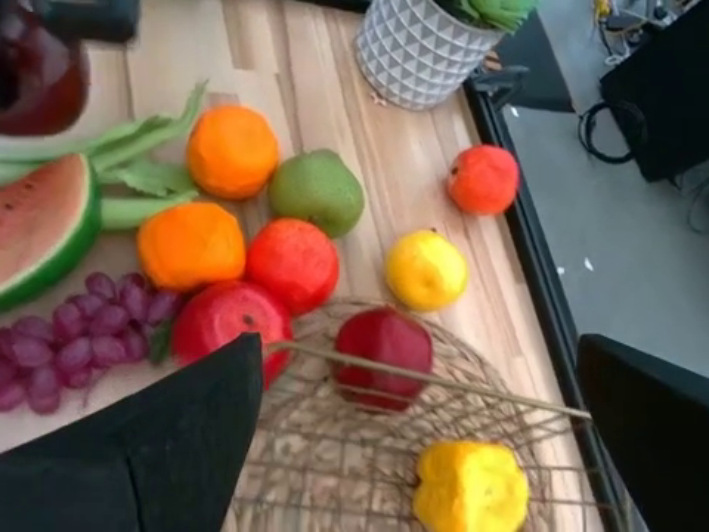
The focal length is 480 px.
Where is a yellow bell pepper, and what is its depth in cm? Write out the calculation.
Position in the image: (470, 497)
Edge pixels: (420, 486), (528, 486)
Apparent size = 528 - 420 = 108 px
True size ≈ 8.1 cm
Depth = focal length × true size / apparent size = 480 × 8.1 / 108 = 36.0 cm
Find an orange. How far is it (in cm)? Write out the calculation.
Position in the image: (234, 142)
Edge pixels: (206, 191), (256, 113)
Apparent size = √((256 - 206)² + (191 - 113)²) = 93 px
True size ≈ 7.5 cm
Depth = focal length × true size / apparent size = 480 × 7.5 / 93 = 38.7 cm
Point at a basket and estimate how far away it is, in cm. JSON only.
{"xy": [330, 472], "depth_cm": 37.2}
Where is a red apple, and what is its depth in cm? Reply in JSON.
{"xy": [381, 337], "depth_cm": 35.2}
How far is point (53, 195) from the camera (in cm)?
30.3
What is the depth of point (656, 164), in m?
2.23
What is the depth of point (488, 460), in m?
0.35
